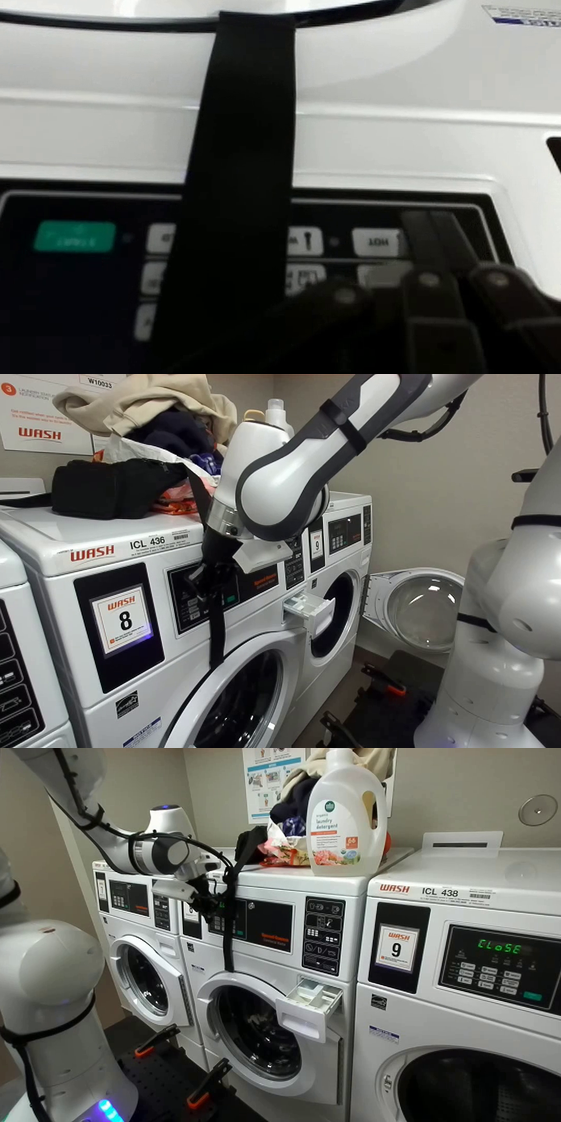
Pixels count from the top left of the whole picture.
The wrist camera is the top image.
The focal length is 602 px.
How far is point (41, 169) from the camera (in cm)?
20.9
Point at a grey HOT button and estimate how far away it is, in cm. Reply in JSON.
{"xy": [375, 242], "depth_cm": 20.5}
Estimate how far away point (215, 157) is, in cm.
21.6
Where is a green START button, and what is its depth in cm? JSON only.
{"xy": [75, 237], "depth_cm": 19.1}
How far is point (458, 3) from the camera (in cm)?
37.7
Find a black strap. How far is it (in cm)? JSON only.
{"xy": [247, 137], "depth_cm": 22.5}
